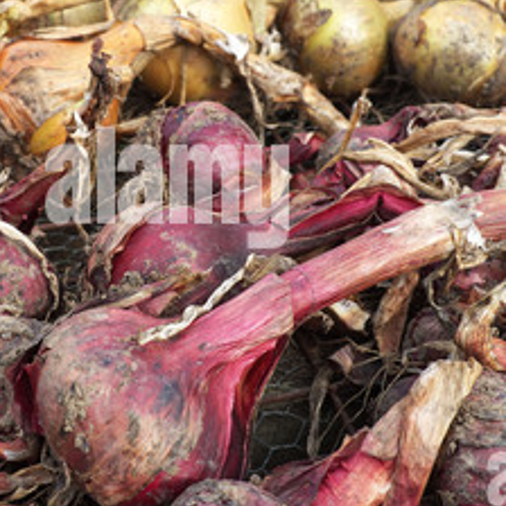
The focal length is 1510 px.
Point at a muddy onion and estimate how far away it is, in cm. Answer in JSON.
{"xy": [152, 398], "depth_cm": 59.1}
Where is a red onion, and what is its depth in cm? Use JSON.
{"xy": [227, 240], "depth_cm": 66.5}
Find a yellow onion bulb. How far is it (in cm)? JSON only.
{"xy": [337, 35], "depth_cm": 86.5}
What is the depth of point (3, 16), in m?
0.862
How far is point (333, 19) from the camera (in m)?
0.869
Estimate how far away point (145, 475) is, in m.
0.587
